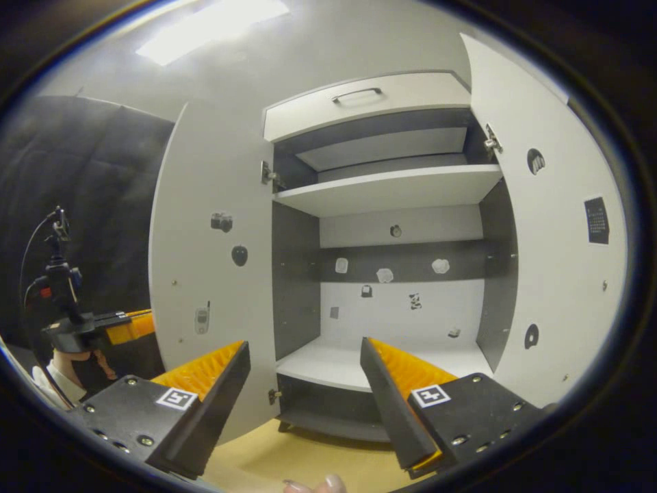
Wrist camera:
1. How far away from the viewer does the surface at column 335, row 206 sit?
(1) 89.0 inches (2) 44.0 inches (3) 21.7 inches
(3) 21.7 inches
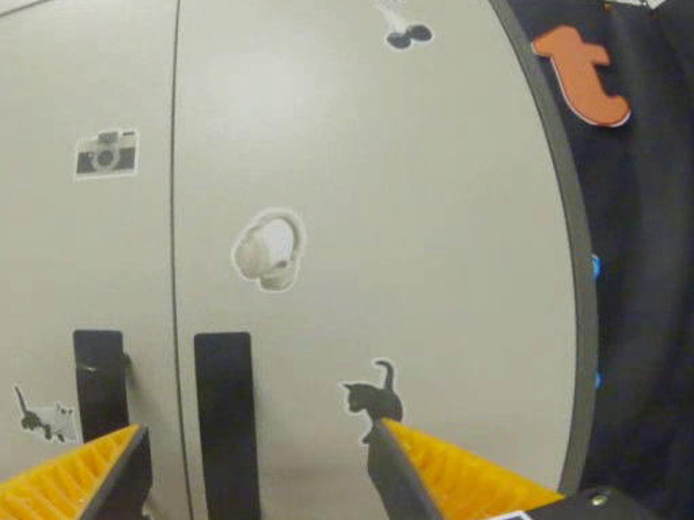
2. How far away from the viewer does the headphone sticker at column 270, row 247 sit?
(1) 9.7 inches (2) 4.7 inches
(1) 9.7 inches
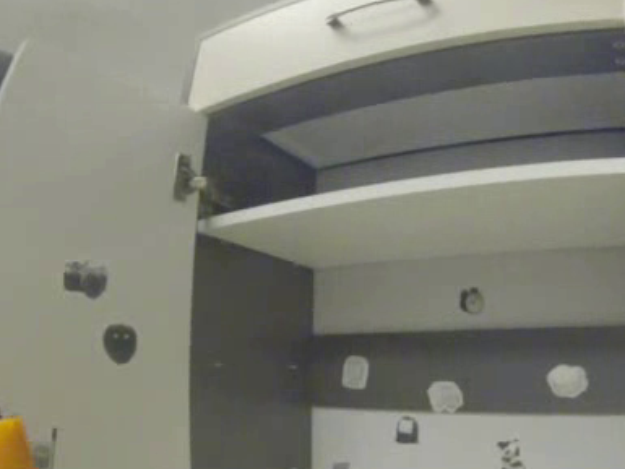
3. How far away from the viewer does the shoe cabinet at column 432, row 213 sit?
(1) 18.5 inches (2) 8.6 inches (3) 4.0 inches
(1) 18.5 inches
